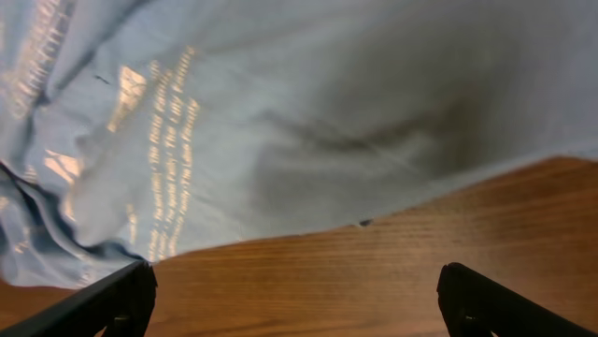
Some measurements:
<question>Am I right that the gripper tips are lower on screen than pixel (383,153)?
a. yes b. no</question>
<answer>a</answer>
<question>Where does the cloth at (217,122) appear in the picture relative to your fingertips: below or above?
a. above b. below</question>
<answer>a</answer>
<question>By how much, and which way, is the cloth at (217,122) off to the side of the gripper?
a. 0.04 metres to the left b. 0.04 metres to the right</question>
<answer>a</answer>
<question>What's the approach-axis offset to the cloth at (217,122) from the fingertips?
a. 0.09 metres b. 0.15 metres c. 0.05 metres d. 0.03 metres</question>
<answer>a</answer>
